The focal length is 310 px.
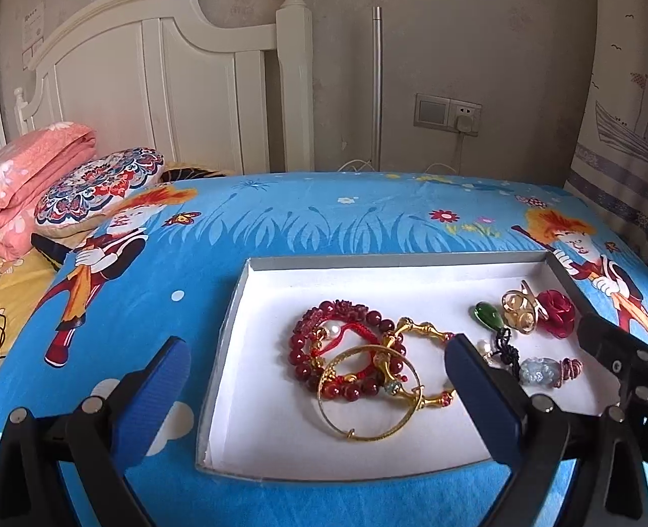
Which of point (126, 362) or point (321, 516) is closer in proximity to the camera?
point (321, 516)

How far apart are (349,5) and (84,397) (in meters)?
0.863

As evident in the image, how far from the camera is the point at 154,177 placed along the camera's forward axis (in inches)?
24.08

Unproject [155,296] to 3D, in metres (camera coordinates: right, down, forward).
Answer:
(-0.153, 0.032, 0.254)

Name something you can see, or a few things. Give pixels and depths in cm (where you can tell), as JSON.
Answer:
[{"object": "pink folded quilt", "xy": [21, 183]}, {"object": "shallow white box", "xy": [238, 324], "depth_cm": 20.8}, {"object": "patterned cushion", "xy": [102, 183], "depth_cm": 52.4}, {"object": "white headboard", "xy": [168, 87], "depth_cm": 72.0}, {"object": "green drop pendant", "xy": [488, 316], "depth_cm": 22.1}, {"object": "dark cord", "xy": [509, 352]}]

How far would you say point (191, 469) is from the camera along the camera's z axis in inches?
5.52

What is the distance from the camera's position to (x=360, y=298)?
24.6 cm

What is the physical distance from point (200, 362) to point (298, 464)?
102 mm

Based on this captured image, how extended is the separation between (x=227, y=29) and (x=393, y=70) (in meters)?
0.440

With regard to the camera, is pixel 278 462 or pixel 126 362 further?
pixel 126 362

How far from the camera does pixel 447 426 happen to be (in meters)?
0.161

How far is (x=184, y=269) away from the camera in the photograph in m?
0.286

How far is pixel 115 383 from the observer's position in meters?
0.180

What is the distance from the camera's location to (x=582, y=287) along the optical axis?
254 millimetres

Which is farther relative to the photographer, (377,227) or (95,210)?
(95,210)

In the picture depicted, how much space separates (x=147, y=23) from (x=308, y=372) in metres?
1.007

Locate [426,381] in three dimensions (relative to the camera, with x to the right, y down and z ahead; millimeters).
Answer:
(68, 78, 189)

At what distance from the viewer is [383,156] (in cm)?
78.2
